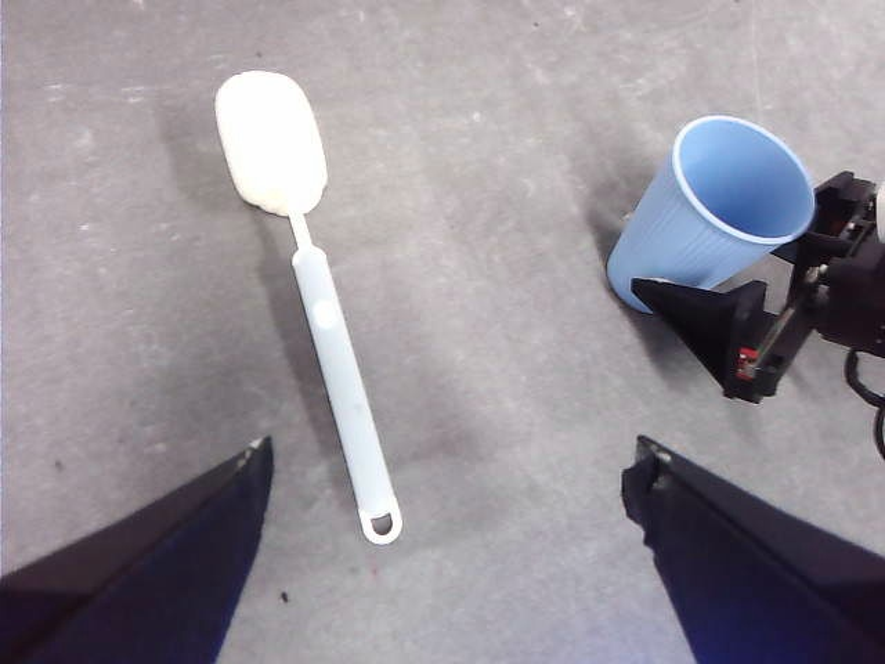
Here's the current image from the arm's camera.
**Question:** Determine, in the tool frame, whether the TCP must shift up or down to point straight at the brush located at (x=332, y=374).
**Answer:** Down.

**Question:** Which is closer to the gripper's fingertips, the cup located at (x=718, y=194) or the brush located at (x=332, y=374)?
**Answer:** The brush.

